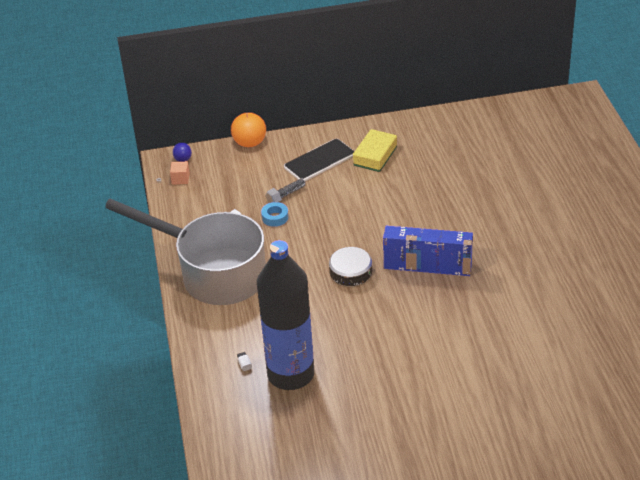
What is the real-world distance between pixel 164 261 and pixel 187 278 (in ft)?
0.414

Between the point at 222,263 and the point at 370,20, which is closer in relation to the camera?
the point at 222,263

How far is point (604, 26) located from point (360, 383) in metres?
2.643

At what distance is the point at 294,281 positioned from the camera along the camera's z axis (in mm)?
2165

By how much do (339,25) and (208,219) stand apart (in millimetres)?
687

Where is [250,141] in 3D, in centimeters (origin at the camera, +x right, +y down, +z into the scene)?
(-15.3, -21.7, 282.5)

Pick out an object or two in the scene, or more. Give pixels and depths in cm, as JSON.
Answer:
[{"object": "pot", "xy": [212, 251], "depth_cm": 260.4}]

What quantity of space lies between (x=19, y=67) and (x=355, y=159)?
7.090ft

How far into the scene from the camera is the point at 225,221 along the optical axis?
2.565 m

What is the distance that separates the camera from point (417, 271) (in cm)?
253.4

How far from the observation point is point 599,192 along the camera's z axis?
8.822 feet

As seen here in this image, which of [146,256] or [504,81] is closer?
[504,81]

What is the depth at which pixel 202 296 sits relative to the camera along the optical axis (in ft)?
8.165

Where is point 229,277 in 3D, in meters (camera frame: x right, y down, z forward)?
(-0.173, 0.072, 2.443)

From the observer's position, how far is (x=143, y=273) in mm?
3721

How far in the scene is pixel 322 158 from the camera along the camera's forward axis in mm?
2808

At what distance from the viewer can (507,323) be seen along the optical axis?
2.418 metres

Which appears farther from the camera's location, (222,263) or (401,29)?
(401,29)
